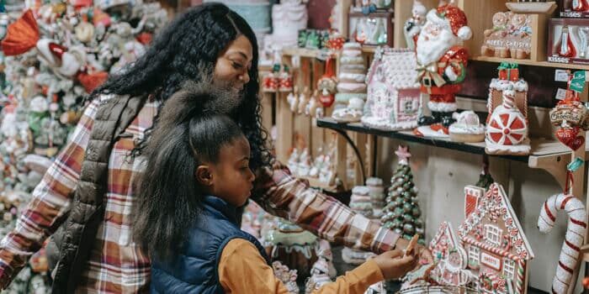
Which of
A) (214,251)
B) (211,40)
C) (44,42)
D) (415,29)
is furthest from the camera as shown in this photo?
(44,42)

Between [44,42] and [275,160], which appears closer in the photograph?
[275,160]

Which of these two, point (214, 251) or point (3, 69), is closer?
point (214, 251)

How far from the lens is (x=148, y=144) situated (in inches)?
76.8

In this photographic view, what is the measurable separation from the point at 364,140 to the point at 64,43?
4.32ft

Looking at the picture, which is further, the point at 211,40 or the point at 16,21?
the point at 16,21

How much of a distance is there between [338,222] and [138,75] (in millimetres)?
649

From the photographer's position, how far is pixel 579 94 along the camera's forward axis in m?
2.22

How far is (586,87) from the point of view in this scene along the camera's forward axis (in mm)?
2275

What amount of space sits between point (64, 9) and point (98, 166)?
62.6 inches

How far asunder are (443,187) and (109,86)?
117 cm

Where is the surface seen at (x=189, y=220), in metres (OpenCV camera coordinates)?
(-0.22, 0.15, 1.72)

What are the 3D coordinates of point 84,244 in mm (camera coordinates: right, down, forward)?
(-538, 251, 2141)

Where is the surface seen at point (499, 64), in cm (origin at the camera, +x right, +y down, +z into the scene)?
(63, -26, 258)

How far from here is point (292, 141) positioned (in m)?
3.62

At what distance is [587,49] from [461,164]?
661 mm

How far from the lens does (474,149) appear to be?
229cm

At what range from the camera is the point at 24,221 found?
2.15m

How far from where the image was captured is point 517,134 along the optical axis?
221 centimetres

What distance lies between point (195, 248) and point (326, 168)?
164cm

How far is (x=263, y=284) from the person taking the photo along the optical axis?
1614mm

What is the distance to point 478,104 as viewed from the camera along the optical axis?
106 inches

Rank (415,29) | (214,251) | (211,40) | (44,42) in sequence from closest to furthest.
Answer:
(214,251), (211,40), (415,29), (44,42)
